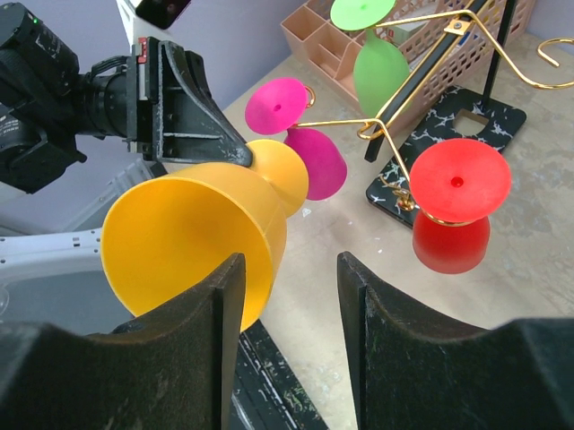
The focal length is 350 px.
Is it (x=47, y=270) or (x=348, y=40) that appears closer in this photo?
(x=47, y=270)

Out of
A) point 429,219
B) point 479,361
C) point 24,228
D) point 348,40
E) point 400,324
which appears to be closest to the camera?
point 479,361

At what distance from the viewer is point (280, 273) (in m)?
0.624

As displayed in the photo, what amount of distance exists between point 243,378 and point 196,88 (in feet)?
1.516

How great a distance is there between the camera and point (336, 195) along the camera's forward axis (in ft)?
2.102

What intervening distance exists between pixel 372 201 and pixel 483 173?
1.044 ft

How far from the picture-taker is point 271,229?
158 millimetres

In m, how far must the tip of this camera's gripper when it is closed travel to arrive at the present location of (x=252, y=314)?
0.043

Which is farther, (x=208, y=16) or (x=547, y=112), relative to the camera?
(x=208, y=16)

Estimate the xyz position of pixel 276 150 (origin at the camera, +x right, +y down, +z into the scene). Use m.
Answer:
(-0.014, -0.059, 0.301)

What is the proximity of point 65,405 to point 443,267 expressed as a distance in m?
0.407

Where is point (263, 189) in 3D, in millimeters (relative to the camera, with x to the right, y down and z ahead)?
(-15, -15, 177)

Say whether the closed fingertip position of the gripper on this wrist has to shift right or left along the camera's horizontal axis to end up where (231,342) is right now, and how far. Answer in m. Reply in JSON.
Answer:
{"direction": "left", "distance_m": 0.018}

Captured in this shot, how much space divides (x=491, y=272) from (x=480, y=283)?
0.078ft

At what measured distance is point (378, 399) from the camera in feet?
0.250

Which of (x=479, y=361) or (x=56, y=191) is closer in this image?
(x=479, y=361)

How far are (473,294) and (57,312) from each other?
0.825 metres

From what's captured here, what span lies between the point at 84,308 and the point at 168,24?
2.148ft

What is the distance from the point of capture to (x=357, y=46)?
63.5 cm

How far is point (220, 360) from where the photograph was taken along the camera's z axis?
9.3 centimetres

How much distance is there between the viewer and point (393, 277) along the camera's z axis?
560 mm

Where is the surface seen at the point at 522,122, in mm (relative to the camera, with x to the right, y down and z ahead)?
(371, -158, 563)

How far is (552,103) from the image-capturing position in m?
0.577

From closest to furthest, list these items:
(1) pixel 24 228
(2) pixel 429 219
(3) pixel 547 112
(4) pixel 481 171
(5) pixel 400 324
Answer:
(5) pixel 400 324 < (4) pixel 481 171 < (2) pixel 429 219 < (3) pixel 547 112 < (1) pixel 24 228

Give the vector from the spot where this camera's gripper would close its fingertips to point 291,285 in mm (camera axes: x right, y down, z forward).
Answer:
(-1, 97, 460)

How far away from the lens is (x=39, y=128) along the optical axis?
1.029 feet

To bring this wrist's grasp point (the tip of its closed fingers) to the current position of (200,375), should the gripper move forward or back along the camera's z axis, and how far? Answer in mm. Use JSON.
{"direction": "back", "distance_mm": 73}
